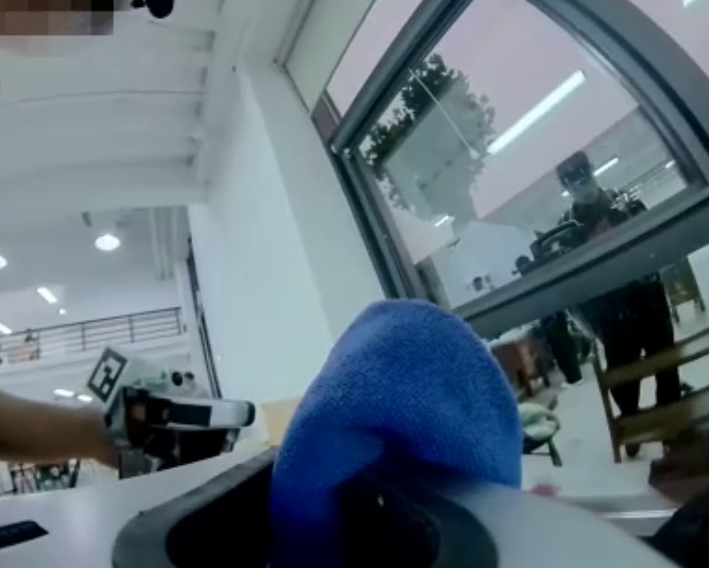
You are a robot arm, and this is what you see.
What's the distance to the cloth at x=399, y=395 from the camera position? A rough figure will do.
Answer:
3 inches from the camera.
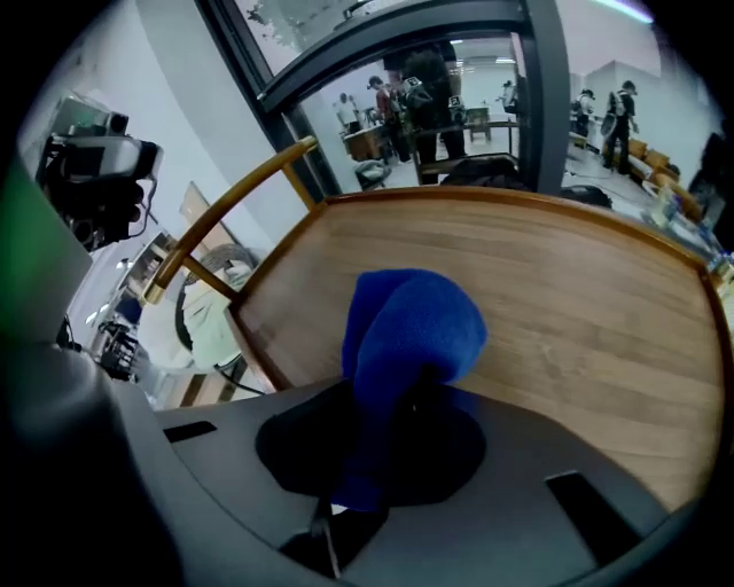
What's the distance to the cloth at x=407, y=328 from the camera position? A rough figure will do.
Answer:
3 inches from the camera.
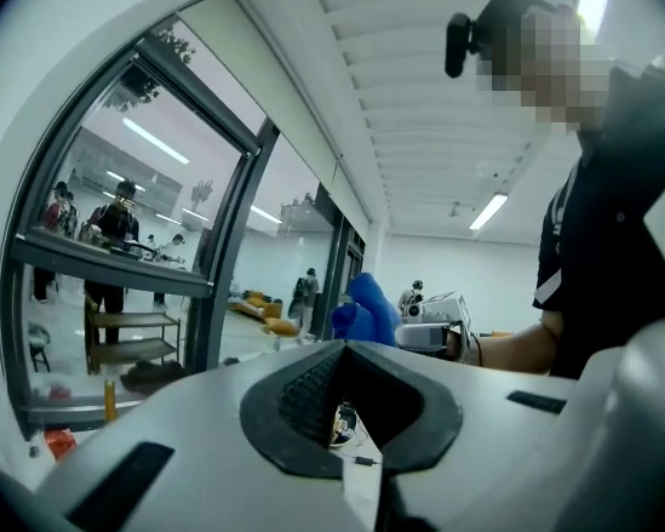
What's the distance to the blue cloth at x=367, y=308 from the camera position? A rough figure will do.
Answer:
7 inches from the camera.
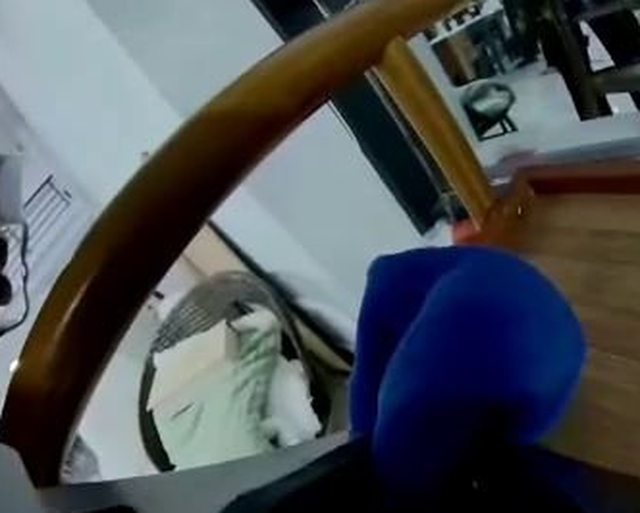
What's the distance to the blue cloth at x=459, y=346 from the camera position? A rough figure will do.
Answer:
3 inches from the camera.
